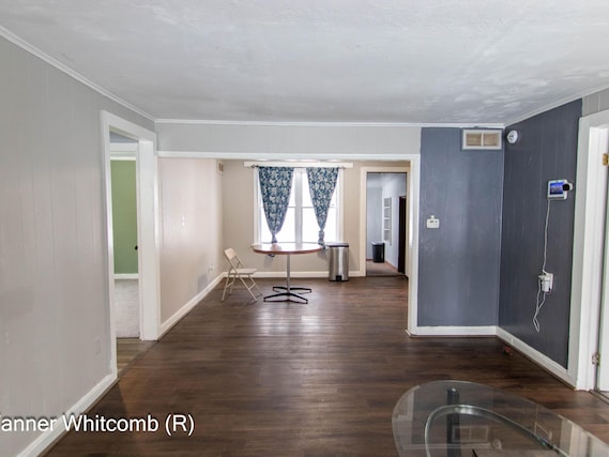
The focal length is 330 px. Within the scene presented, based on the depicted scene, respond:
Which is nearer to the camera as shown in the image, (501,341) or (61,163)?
(61,163)

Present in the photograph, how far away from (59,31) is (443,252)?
362 centimetres

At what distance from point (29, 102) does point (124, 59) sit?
1.89ft

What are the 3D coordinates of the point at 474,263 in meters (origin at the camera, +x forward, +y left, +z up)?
(3.64, -1.88, -0.39)

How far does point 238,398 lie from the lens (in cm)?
248

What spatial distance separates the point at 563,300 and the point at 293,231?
15.6 feet

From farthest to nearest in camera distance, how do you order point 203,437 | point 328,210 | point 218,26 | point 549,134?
1. point 328,210
2. point 549,134
3. point 203,437
4. point 218,26

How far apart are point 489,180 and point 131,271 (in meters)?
6.39

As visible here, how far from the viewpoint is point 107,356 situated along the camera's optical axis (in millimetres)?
2634

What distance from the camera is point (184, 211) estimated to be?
4.36m

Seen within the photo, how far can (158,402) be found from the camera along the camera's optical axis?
2.43 metres

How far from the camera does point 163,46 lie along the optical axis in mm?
1857

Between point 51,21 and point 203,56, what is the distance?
723mm

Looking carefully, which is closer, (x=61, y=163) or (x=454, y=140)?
(x=61, y=163)

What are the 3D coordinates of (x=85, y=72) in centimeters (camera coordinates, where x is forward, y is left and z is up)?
(222, 147, 105)

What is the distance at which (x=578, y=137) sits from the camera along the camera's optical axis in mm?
2583

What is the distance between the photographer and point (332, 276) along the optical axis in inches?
253

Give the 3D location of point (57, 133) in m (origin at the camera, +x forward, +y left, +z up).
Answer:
(2.08, 1.55, 0.60)

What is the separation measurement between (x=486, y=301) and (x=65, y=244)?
13.0ft

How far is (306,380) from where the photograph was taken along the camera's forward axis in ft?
8.98

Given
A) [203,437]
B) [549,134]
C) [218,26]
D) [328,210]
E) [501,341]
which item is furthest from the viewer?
[328,210]

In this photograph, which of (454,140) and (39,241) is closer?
(39,241)

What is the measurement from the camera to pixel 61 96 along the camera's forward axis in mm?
2132
